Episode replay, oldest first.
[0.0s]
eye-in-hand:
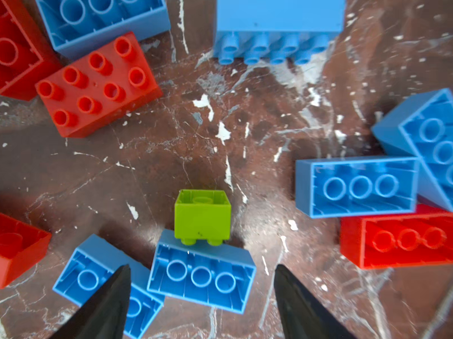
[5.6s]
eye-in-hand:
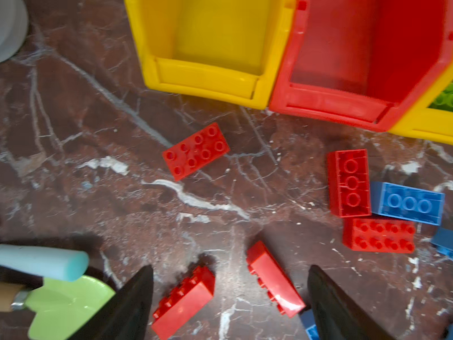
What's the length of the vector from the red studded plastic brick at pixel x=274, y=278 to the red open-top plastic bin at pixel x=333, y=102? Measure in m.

0.164 m

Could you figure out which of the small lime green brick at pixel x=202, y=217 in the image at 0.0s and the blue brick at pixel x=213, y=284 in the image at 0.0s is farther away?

The blue brick

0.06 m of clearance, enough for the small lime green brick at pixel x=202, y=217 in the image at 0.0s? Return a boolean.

True

